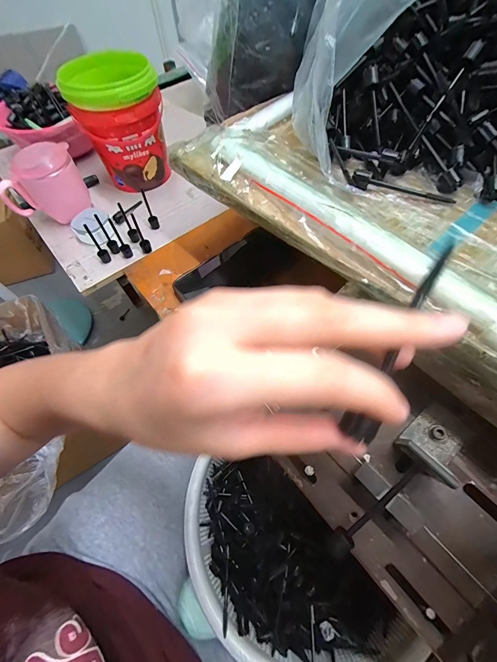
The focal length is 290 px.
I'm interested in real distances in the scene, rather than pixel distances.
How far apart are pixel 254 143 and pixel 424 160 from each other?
0.162 metres

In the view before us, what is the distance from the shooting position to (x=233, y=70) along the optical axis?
36.4cm

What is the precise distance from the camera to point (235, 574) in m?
0.372

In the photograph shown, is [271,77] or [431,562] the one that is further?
[271,77]

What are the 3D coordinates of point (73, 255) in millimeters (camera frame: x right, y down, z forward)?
(-268, -116, 438)

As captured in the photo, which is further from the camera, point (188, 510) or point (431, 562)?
point (188, 510)

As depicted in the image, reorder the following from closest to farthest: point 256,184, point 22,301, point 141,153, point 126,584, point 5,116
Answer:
point 256,184 < point 126,584 < point 141,153 < point 5,116 < point 22,301

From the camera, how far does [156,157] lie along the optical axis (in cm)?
46.9

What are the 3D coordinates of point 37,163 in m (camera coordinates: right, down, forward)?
(-0.291, -0.232, 0.395)

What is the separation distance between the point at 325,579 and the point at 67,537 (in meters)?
0.321

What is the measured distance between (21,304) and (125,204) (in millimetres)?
466

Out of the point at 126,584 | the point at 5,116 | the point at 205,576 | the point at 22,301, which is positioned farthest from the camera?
the point at 22,301

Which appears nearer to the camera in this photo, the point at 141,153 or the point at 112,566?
the point at 112,566

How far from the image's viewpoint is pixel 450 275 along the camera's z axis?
183 mm

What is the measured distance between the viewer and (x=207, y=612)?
1.147 ft

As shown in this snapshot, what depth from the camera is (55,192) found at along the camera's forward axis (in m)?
0.425

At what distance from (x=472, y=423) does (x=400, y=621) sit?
0.329 metres

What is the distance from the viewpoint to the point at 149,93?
40.3 centimetres

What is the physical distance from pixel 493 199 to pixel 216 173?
244 mm

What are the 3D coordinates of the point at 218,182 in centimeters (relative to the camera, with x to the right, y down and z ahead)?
(-3.0, -14.8, 28.5)

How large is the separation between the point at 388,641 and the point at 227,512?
24.8cm

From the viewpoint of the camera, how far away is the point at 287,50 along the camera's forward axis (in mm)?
351

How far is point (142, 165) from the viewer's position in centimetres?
46.4
